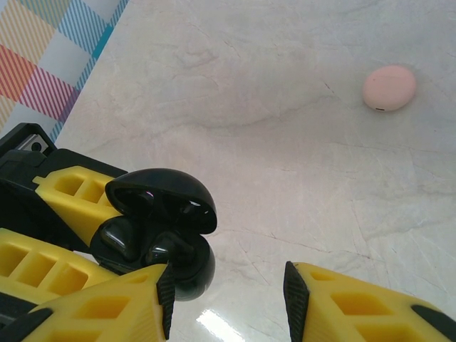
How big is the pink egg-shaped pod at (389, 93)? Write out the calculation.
Actual size ≈ 5.0 cm
Edge pixels: (389, 65), (389, 111)
Size in the image = 111 - 65 = 46 px
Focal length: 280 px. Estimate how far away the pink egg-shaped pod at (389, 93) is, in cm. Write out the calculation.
Distance = focal length × actual size / size in the image = 280 × 5.0 / 46 = 30.4 cm
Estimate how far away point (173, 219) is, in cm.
10.9
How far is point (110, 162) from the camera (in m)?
0.494
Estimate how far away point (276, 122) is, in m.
0.361
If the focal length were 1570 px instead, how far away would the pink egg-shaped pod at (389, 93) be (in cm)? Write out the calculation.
Distance = focal length × actual size / size in the image = 1570 × 5.0 / 46 = 170.7 cm
